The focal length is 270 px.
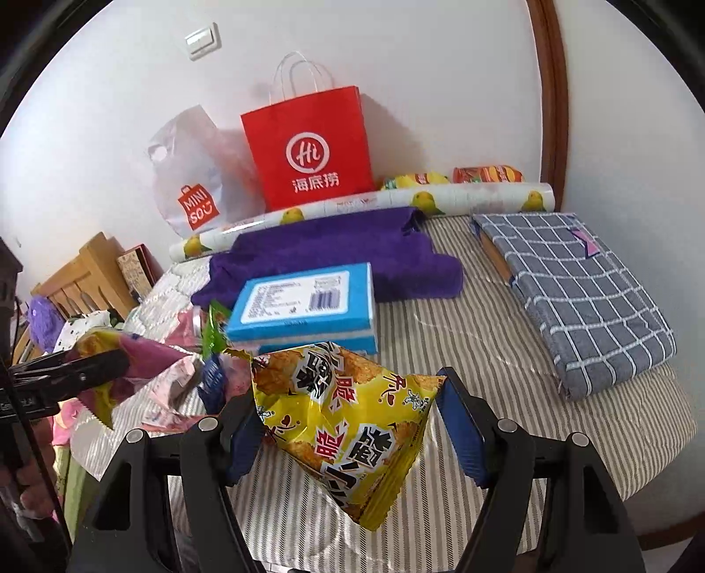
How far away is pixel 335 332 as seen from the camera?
0.847ft

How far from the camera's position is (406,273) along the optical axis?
1.054 feet

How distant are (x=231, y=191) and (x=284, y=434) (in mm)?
551

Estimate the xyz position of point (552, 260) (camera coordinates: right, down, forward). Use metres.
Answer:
(0.272, -0.056, 0.309)

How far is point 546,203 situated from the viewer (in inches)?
17.50

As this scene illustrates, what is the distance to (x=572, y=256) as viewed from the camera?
0.314 meters

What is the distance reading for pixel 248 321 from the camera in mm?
263

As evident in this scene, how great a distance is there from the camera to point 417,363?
261 mm

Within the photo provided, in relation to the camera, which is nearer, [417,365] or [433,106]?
[417,365]

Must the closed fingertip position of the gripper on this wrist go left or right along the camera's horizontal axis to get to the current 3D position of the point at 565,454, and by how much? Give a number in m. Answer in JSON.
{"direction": "right", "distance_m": 0.065}

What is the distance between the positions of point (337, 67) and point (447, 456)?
0.677m

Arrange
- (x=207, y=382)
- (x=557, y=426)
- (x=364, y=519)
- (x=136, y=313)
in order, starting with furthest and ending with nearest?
(x=136, y=313) > (x=207, y=382) > (x=557, y=426) > (x=364, y=519)

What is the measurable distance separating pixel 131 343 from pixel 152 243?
81.6 centimetres

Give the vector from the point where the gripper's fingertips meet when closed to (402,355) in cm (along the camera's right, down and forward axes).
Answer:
(4.4, 2.0, 14.4)

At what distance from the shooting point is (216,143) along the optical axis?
439 mm

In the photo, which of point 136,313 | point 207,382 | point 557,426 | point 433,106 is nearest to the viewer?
point 557,426

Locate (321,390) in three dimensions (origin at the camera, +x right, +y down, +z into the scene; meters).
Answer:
(-0.012, 0.029, 0.084)

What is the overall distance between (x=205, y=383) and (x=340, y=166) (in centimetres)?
43.7

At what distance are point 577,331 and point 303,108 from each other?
0.537m

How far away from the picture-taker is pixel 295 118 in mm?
412

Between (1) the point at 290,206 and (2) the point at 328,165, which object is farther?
(1) the point at 290,206

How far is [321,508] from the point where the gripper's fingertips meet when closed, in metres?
0.138

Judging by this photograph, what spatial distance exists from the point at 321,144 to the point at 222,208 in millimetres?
247

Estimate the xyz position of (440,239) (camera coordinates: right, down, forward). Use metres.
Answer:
(0.139, -0.104, 0.440)

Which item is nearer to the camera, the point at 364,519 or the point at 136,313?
the point at 364,519

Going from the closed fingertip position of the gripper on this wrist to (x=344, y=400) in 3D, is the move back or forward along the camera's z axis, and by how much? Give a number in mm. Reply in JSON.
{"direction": "back", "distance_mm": 43}

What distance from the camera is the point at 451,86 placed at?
43.9cm
